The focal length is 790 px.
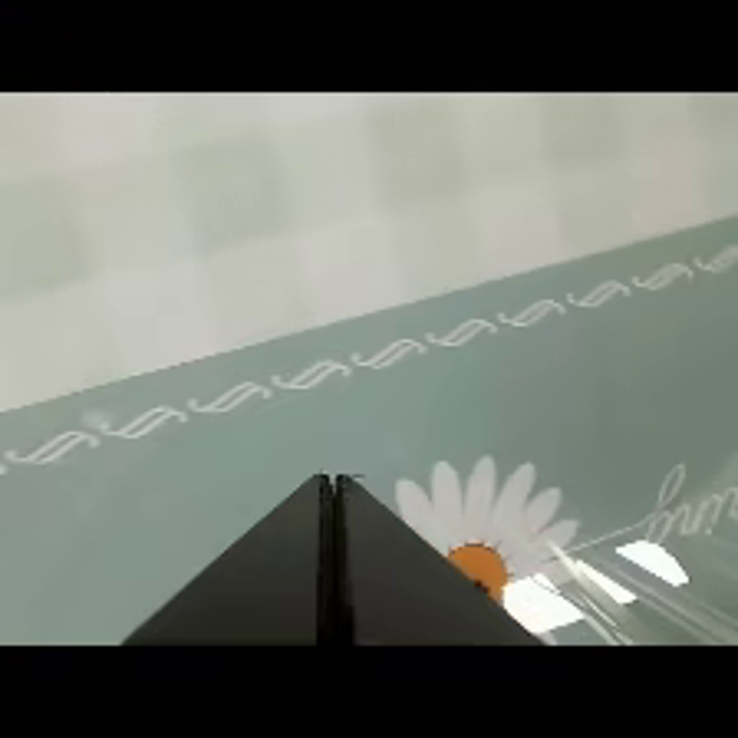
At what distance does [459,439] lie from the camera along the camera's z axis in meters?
0.352

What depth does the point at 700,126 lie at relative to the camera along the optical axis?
36.4cm

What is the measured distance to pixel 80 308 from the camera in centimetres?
29.6

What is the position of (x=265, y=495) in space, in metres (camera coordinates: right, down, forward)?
(-0.033, 0.048, 0.330)

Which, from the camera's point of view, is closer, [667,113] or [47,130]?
[47,130]

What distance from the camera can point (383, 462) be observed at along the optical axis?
34.3 cm

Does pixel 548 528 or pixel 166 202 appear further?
pixel 548 528

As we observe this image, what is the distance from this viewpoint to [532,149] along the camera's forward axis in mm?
341

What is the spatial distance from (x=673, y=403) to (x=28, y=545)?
0.972 ft

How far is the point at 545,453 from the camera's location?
366 millimetres

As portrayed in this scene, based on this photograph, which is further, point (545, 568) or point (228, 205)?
point (545, 568)

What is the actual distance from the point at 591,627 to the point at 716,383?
0.135 m

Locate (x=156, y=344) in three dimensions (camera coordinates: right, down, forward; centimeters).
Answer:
(-7.3, -1.4, 30.7)

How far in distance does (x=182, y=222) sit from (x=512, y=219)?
14.1 cm

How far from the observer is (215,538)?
326mm

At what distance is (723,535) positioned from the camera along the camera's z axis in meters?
0.404

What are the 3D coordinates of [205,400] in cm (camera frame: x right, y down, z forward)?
(-5.5, 0.8, 31.6)

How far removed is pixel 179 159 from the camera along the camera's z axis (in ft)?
0.979

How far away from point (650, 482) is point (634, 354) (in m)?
0.065

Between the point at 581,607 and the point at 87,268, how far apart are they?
10.85 inches

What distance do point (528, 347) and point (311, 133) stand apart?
0.134 m
